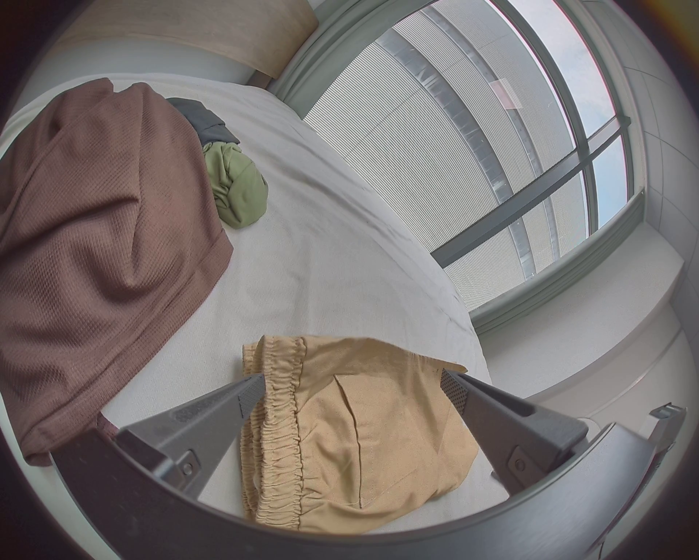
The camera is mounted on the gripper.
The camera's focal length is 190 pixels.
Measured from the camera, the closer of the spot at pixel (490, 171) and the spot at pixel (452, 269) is the spot at pixel (490, 171).
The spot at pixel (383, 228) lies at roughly 63.3 cm from the camera.
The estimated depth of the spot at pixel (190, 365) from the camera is 10.8 cm.
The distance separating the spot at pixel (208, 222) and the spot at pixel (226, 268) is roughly 5.3 cm.
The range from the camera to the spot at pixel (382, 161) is 103.5 cm.
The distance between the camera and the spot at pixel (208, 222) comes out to 16.3 cm.
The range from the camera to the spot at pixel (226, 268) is 17.1 cm.
